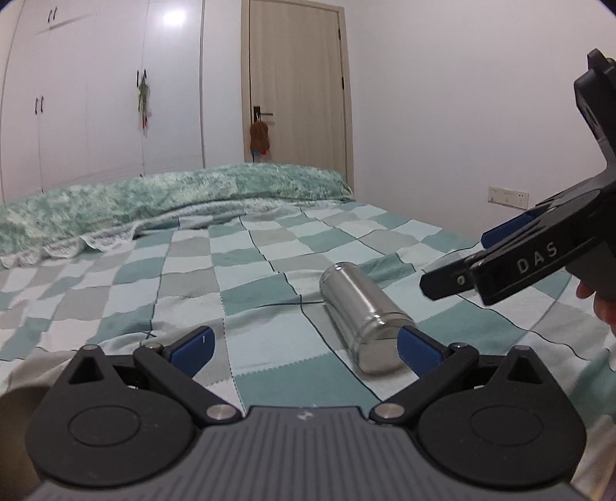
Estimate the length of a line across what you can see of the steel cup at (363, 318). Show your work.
Real span ≈ 6.1 cm
Opposite edges: (338, 332), (394, 302)
Span in pixels = √((394 − 338)² + (332 − 302)²) = 64 px
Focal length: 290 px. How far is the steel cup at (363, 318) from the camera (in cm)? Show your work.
Depth = focal length × real span ÷ span in pixels = 290 × 6.1 ÷ 64 = 27.6 cm
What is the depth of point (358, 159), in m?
2.293
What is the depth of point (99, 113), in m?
1.389
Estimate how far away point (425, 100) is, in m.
1.529
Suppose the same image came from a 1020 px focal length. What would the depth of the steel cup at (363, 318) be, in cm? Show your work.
Depth = focal length × real span ÷ span in pixels = 1020 × 6.1 ÷ 64 = 97.2 cm
